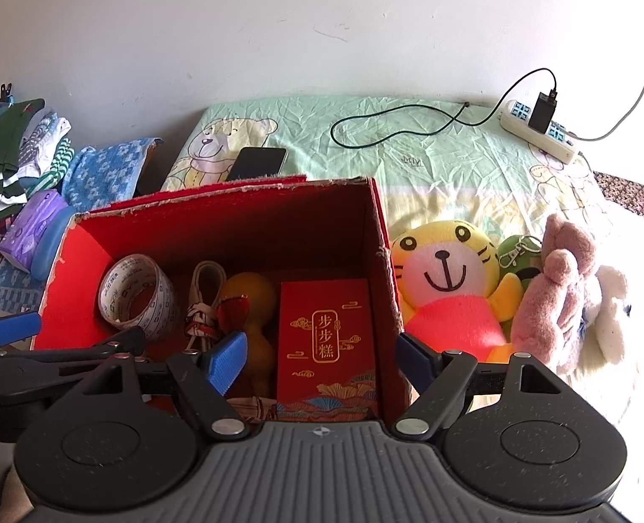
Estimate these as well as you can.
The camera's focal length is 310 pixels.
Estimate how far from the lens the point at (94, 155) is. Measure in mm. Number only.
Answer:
539
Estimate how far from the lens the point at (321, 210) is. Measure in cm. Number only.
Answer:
26.6
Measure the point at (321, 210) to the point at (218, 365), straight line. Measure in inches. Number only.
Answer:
7.4
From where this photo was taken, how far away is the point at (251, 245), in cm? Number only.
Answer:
30.2
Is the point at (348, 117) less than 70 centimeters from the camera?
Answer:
yes
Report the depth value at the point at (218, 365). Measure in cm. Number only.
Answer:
9.8
